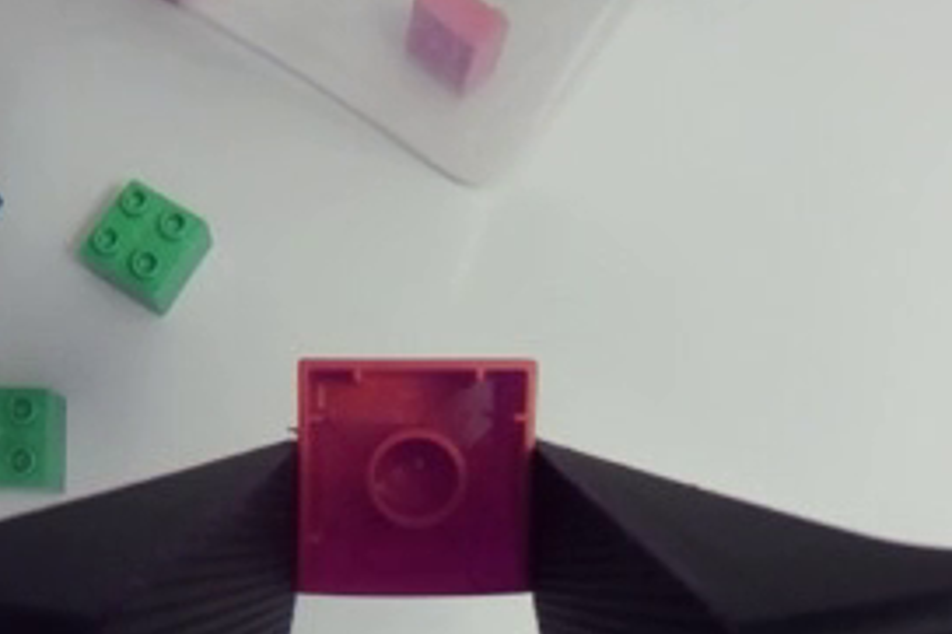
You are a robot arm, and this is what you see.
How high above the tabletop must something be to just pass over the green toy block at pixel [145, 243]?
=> approx. 22 millimetres
